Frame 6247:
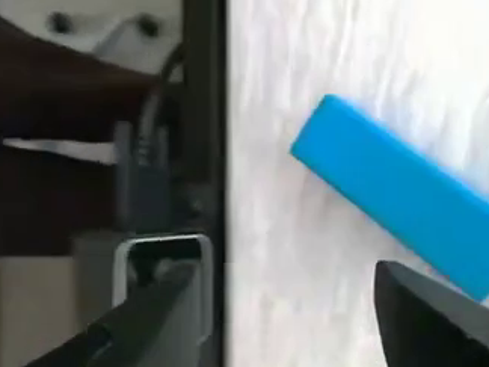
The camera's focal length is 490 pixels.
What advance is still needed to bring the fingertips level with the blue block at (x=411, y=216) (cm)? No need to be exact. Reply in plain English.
It's 4 cm.
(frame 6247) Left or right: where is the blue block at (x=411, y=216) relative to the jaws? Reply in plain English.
The blue block at (x=411, y=216)? right.
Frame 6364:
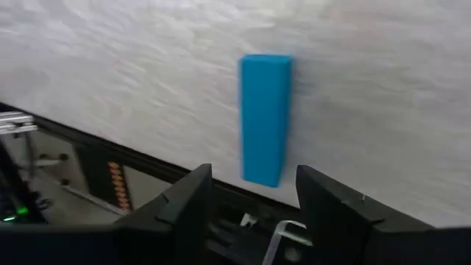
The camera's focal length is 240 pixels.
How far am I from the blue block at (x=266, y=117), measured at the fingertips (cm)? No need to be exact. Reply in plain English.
About 3 cm.
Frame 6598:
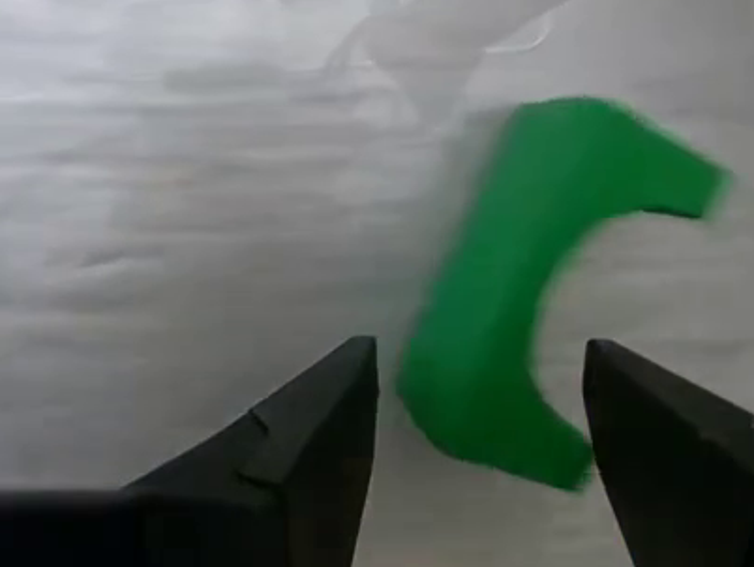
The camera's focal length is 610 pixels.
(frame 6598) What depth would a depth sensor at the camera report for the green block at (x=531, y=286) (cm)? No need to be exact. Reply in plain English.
Estimated at 10 cm.
